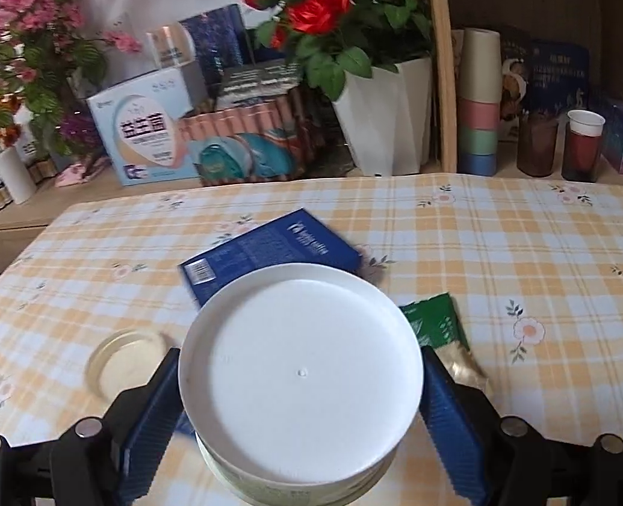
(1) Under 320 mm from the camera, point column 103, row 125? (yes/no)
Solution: no
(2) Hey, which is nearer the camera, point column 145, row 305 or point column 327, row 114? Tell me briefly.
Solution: Going with point column 145, row 305.
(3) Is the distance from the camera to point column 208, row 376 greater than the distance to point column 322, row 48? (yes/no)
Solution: no
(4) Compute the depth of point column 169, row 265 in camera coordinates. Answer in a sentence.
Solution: It's roughly 449 mm from the lens.
